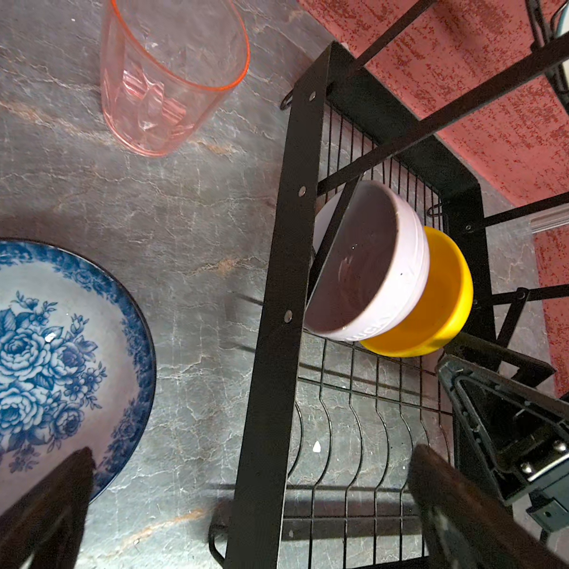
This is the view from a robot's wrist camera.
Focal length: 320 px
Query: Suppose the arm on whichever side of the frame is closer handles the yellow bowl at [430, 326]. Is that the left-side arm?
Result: No
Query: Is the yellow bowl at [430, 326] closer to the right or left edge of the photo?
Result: Right
